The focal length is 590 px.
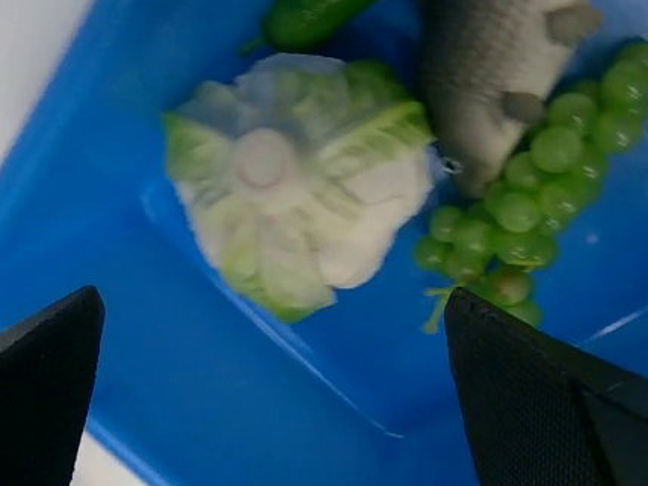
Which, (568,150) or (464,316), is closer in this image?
(464,316)

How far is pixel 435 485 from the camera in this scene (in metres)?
0.350

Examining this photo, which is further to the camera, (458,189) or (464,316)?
(458,189)

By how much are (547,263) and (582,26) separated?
107mm

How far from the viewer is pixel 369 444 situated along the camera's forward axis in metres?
0.387

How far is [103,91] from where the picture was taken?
234mm

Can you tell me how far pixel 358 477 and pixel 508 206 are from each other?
0.203 m

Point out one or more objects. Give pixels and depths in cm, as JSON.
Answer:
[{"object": "blue tray", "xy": [236, 459], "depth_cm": 32.4}]

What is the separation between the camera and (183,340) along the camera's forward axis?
0.340 meters

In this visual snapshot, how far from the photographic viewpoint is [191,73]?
0.282 meters

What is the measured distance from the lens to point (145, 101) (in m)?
0.270

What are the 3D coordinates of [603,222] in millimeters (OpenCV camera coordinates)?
(138, -11, 303)

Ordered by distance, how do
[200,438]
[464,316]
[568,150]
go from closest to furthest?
[464,316] → [568,150] → [200,438]

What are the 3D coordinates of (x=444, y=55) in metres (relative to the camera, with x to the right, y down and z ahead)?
(0.049, -0.079, 0.251)

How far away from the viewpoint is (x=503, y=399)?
116 mm

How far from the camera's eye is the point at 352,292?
1.208ft

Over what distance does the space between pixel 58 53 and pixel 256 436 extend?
0.886ft

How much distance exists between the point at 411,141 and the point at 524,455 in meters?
0.167
